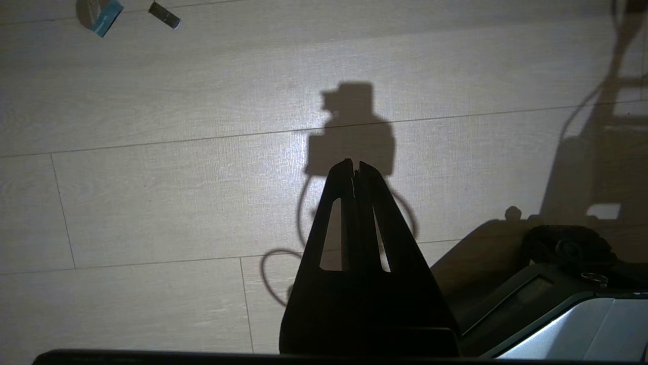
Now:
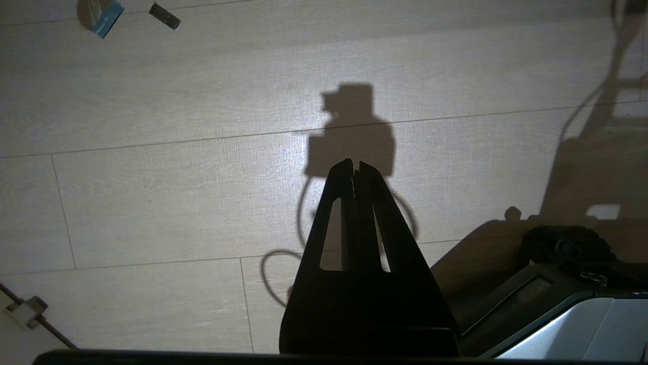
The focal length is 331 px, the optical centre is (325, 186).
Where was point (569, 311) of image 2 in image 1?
[569, 311]
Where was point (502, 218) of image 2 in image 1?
[502, 217]
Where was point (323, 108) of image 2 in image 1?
[323, 107]
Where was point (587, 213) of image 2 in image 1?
[587, 212]
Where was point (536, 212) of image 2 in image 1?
[537, 211]
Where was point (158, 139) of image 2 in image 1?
[157, 138]
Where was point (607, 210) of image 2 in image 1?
[607, 210]
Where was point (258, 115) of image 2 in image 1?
[258, 114]
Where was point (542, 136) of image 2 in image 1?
[542, 136]
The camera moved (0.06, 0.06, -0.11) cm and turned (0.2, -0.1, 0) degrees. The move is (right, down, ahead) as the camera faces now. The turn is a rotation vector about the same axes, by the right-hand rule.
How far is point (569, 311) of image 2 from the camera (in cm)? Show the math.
In image 1: (569, 311)
Lens distortion: small
Without the rotation = (569, 311) rotated by (-0.2, 0.1, 0) degrees = (570, 312)
Parallax in x = 570 - 569 = 1 px, too small to triangulate
Estimated depth: about 31.4 cm
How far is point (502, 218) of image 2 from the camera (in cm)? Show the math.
In image 1: (502, 217)
Lens distortion: small
Without the rotation = (502, 217) rotated by (-0.2, 0.1, 0) degrees = (503, 218)
Parallax in x = 503 - 502 = 1 px, too small to triangulate
Estimated depth: about 54.2 cm
